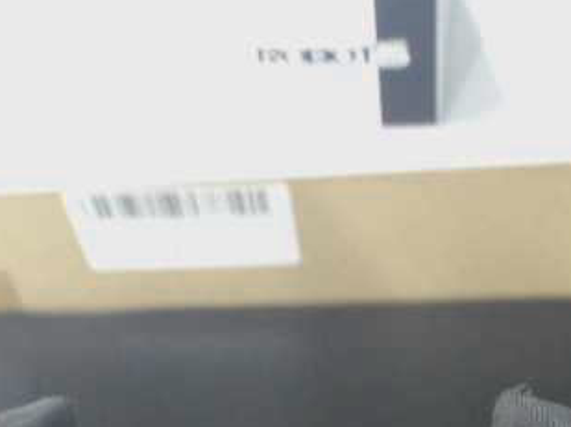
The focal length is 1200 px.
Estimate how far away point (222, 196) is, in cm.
35.8
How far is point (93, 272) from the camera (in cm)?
39.6
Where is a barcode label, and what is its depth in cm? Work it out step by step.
Position in the image: (176, 228)
Edge pixels: (75, 232), (293, 224)
Apparent span = √((293 − 75)² + (232 − 224)²) = 218 px
True span ≈ 6.8 cm
Distance from the camera = focal length × true span / apparent span = 1200 × 6.8 / 218 = 37.4 cm
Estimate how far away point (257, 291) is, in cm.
40.1
